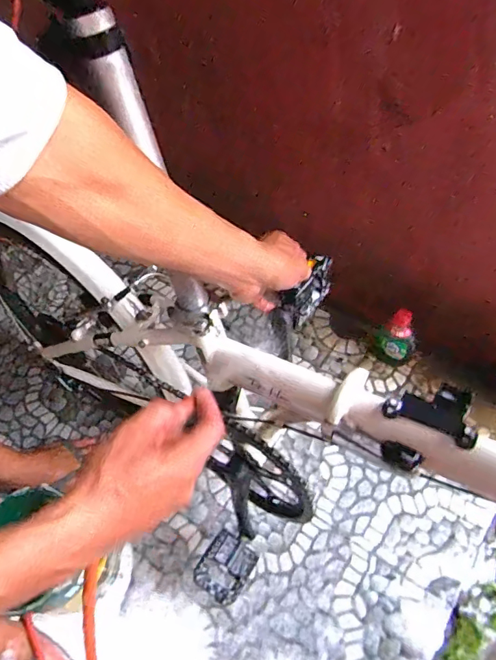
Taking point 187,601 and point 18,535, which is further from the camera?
point 187,601

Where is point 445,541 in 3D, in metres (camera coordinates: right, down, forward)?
(0.332, 0.356, 0.771)

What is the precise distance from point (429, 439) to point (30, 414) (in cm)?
88.5

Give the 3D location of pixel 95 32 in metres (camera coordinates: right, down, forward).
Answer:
(-0.104, -0.205, 0.314)

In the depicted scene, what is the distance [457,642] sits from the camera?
0.714 metres

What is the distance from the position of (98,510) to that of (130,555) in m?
0.598

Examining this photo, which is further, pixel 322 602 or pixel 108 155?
pixel 322 602

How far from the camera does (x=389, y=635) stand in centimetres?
71.3

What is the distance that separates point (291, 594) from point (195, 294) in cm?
57.1

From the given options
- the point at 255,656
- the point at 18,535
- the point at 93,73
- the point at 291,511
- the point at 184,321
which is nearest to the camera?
the point at 18,535

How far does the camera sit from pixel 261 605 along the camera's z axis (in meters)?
0.758

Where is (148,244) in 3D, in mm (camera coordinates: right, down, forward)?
(-76, -65, 349)

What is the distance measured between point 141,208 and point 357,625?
28.49 inches

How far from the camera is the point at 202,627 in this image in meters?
0.754

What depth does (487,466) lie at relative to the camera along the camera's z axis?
1.220 feet

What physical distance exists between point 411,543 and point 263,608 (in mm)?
270

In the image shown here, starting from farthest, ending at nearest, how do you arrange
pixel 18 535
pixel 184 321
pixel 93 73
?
pixel 184 321
pixel 93 73
pixel 18 535

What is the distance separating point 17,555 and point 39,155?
24.3 cm

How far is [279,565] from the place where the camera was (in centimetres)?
78.7

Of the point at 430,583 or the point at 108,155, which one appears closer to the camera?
the point at 108,155

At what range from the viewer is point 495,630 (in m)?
0.715

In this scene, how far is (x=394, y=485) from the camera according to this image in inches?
32.59

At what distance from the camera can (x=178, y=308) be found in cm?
48.4
